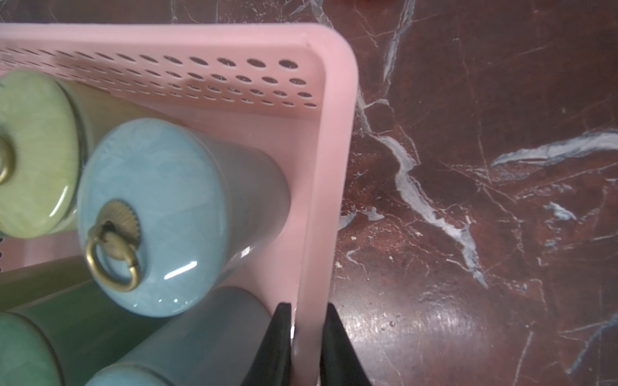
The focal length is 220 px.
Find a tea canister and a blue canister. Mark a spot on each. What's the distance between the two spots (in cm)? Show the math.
Tea canister: pixel (59, 115), depth ≈ 10.1 cm
Blue canister: pixel (183, 198), depth ≈ 8.2 cm
Offset in the image plane ≈ 7.7 cm
Depth offset = 10.1 - 8.2 = 1.9 cm
Straight-line distance = sqrt(offset in the image plane^2 + depth offset^2) = sqrt(7.7^2 + 1.9^2) = 7.9 cm
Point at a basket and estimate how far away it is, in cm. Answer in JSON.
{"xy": [260, 85], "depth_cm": 11.9}
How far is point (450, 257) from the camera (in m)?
0.145
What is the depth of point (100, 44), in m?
0.105
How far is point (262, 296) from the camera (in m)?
0.171
